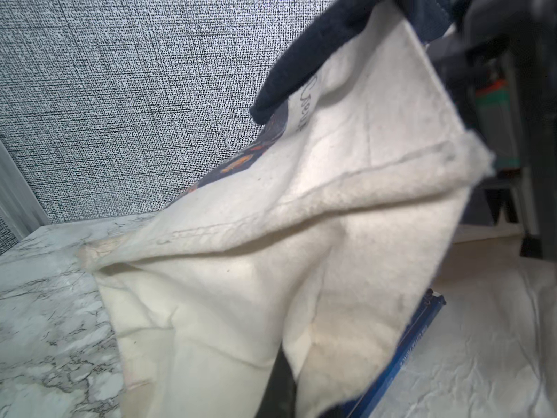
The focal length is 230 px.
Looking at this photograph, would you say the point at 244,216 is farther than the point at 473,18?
Yes

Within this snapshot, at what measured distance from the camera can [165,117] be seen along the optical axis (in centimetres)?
47.4

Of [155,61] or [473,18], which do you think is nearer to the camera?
[473,18]

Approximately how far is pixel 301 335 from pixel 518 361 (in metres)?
0.24

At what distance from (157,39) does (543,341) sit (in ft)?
2.08

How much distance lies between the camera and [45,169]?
1.617ft

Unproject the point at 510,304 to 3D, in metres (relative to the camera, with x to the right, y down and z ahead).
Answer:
(0.244, 0.094, 0.228)

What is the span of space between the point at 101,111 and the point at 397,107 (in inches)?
21.99

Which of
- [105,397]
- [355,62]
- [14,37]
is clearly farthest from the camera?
[14,37]

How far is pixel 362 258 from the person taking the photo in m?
0.06

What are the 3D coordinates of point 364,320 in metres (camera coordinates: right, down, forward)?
(0.024, 0.029, 0.064)

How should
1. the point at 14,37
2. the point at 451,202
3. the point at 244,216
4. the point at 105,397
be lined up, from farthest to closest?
1. the point at 14,37
2. the point at 105,397
3. the point at 244,216
4. the point at 451,202

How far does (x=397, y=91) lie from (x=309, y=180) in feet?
0.11

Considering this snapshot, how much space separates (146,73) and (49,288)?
1.163ft

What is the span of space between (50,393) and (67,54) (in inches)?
18.42

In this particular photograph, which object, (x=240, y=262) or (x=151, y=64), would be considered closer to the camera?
(x=240, y=262)

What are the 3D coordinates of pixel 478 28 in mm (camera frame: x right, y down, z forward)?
(55, -46, 61)

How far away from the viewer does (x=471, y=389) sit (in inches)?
6.86

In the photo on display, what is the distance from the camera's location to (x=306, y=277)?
7.9 cm

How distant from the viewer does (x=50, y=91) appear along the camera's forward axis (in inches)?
17.20

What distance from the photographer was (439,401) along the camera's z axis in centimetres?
17.1

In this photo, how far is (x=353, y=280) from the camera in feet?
0.21

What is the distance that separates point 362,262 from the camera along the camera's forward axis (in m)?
0.06
